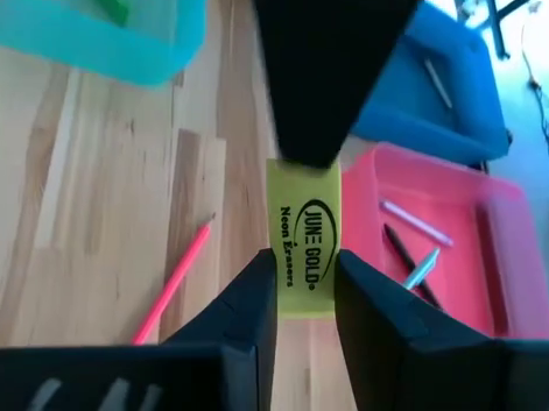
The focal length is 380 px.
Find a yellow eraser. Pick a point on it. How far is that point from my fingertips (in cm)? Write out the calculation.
Where the fingertips would meet: at (309, 266), depth ≈ 10.9 cm
Yellow eraser: at (303, 255), depth ≈ 10.0 cm
Forward = object depth - fingertip depth = 10.0 - 10.9 = -0.9 cm
Right of the fingertips ≈ -0.3 cm
Down from the fingertips ≈ -0.4 cm
Straight-line distance = √(forward² + right² + down²) = √((-0.9)² + (-0.3)² + (-0.4)²) = 1.0 cm
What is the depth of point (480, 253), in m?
0.490
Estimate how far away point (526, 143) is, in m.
2.483
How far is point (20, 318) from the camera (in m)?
0.232
